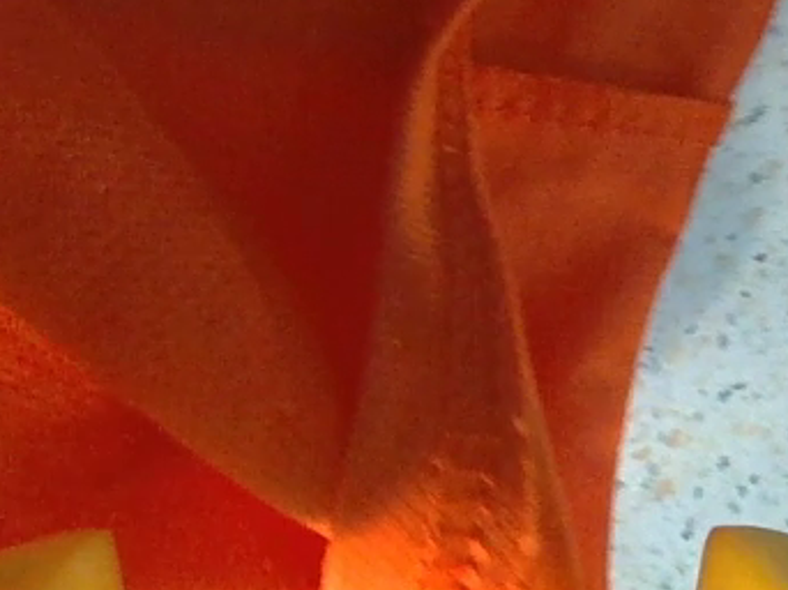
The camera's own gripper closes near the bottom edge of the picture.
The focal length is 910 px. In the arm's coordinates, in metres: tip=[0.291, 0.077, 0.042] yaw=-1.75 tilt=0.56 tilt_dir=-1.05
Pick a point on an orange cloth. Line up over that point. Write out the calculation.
Orange cloth: at (197, 84)
Where the gripper would land: (387, 554)
Offset right in the image ~ -0.014 m
Offset up in the image ~ 0.051 m
Image right, in the arm's axes = (cos(yaw), sin(yaw)) = (cos(-1.75), sin(-1.75)) = (-0.178, -0.984)
Image up, in the arm's axes = (-sin(yaw), cos(yaw)) = (0.984, -0.178)
Move = offset right * image right + offset up * image up = -0.014 * (-0.178, -0.984) + 0.051 * (0.984, -0.178) = (0.053, 0.005) m
Goal = tip + move = (0.291, 0.077) + (0.053, 0.005) = (0.344, 0.082) m
Distance to move = sqrt(0.053**2 + 0.005**2) = 0.053 m
Lined up before the move (within 0.02 m)? 0.053 >= 0.02, so no
